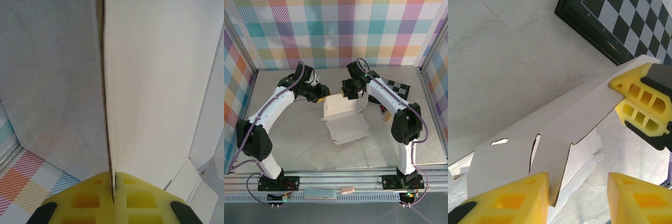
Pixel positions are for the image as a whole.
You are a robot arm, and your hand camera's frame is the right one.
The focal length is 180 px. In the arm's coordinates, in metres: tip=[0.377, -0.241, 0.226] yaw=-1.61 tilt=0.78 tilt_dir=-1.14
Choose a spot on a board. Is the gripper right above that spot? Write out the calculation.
Board: pixel (626, 27)
Going straight down, the gripper lands at: (477, 125)
Error right in the picture ~ 0.258 m
Error up in the picture ~ 0.163 m
Picture right, in the arm's axes = (cos(yaw), sin(yaw)) = (cos(-1.61), sin(-1.61)) = (-0.039, -0.999)
Picture up, in the arm's axes = (-sin(yaw), cos(yaw)) = (0.999, -0.039)
Move = error right * picture right + error up * picture up = 0.258 * (-0.039, -0.999) + 0.163 * (0.999, -0.039) = (0.153, -0.264) m
Goal = tip + move = (0.377, -0.241) + (0.153, -0.264) = (0.530, -0.505) m
Length of the move = sqrt(0.153**2 + (-0.264)**2) = 0.305 m
Lined up (within 0.02 m)? 0.305 >= 0.02, so no
